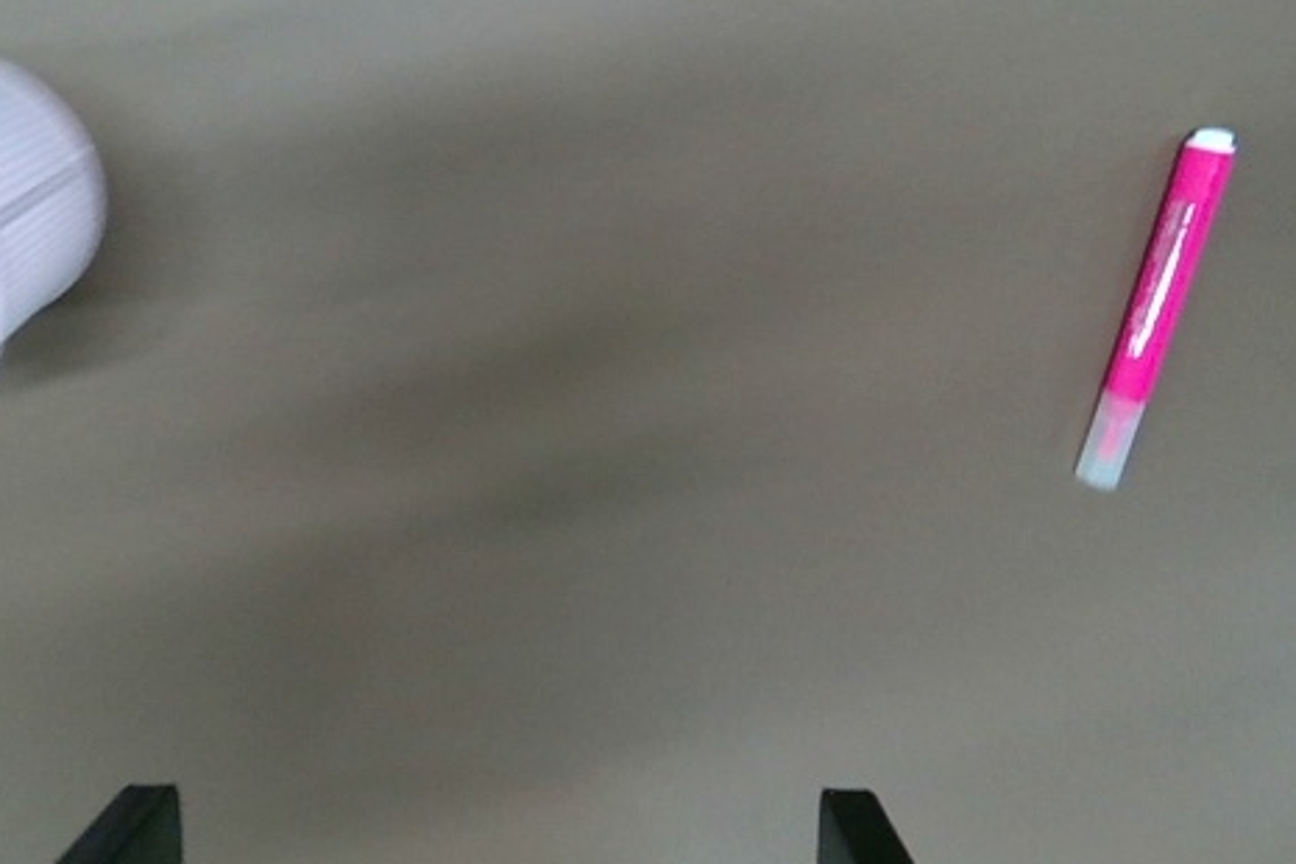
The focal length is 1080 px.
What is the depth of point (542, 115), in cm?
33.6
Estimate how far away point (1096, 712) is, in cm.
46.0
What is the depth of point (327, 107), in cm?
32.8
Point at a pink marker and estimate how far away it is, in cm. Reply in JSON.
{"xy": [1155, 307], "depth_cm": 37.6}
